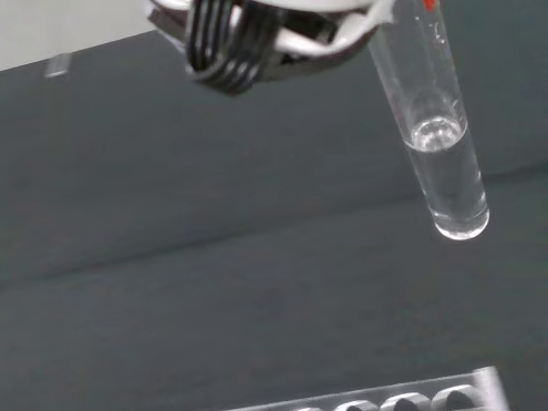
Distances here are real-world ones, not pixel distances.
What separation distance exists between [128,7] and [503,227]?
47.8cm

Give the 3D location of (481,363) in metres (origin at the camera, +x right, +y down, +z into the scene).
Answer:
(0.119, 0.091, 0.395)

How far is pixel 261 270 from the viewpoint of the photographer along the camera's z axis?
479 millimetres

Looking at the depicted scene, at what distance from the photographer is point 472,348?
0.402 m

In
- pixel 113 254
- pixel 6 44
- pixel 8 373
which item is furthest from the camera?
pixel 6 44

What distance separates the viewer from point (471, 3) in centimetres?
63.5

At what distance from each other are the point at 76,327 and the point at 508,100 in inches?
14.55

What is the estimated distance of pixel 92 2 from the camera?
0.733 metres

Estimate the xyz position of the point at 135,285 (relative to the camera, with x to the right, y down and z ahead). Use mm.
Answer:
(-103, 59, 499)

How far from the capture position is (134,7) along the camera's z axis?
2.417 feet

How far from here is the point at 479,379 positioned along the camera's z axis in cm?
32.1

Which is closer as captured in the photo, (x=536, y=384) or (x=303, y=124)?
(x=536, y=384)

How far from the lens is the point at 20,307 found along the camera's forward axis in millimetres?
512

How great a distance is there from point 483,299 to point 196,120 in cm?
31.1

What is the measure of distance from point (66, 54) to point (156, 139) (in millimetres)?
221

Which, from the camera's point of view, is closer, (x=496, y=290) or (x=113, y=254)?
(x=496, y=290)

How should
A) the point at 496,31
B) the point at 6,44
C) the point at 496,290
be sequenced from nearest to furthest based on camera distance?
the point at 496,290 → the point at 496,31 → the point at 6,44

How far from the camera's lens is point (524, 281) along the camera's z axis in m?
0.424

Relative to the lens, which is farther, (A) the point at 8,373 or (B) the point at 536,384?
(A) the point at 8,373

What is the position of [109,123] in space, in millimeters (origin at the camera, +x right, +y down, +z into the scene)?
(-159, -79, 648)

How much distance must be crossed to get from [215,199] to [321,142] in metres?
0.100

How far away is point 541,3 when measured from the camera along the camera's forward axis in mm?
609

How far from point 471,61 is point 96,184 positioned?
13.28 inches
